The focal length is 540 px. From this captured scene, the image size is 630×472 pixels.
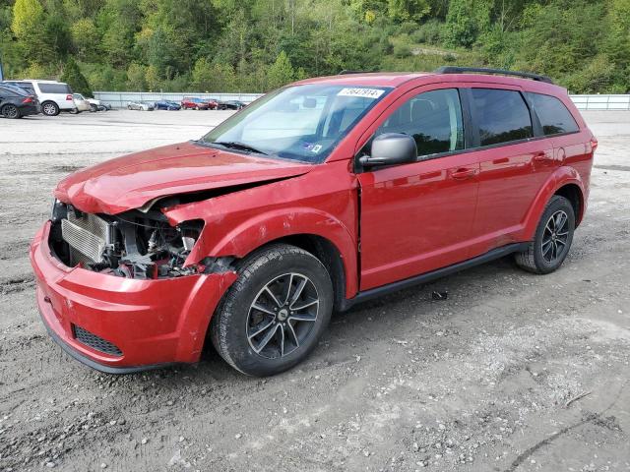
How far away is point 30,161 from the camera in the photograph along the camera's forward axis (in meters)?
10.7

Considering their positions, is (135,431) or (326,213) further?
(326,213)

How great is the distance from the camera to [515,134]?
177 inches

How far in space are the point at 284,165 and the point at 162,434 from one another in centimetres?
164

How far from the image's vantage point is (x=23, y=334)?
146 inches

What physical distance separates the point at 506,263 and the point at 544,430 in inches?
112

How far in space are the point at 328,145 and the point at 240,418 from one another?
1724 millimetres

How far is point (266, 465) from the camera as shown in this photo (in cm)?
251

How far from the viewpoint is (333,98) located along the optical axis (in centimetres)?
390

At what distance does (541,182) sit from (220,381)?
3276mm

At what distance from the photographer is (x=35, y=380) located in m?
3.16

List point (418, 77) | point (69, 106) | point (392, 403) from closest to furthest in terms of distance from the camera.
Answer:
point (392, 403)
point (418, 77)
point (69, 106)

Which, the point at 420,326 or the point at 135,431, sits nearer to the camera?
the point at 135,431

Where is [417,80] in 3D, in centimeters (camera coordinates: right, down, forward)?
(73, -111, 383)

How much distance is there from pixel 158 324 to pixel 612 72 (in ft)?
257

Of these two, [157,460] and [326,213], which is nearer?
[157,460]

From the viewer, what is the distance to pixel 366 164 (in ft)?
11.1

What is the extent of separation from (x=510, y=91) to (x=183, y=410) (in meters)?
3.63

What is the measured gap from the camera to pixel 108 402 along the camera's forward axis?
2.96 m

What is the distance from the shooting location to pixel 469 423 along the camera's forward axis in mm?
2842

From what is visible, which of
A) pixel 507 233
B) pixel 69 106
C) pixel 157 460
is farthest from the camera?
pixel 69 106

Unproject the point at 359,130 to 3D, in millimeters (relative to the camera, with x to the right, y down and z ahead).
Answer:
(289, -683, 3461)

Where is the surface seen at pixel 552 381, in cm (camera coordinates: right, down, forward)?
(145, 88, 326)
